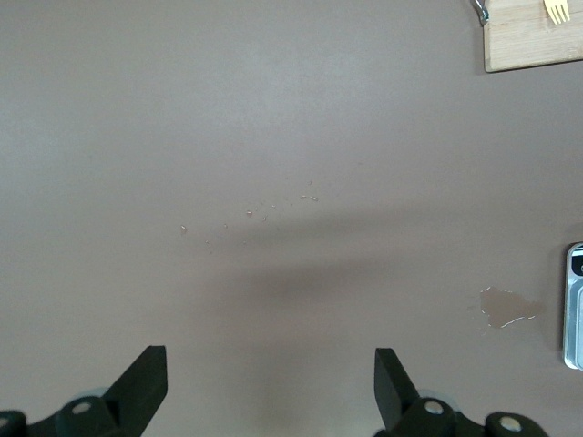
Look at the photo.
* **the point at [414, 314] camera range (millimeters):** 560
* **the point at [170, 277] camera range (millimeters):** 558
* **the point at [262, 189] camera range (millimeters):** 523
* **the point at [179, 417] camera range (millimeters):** 614
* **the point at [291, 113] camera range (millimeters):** 498
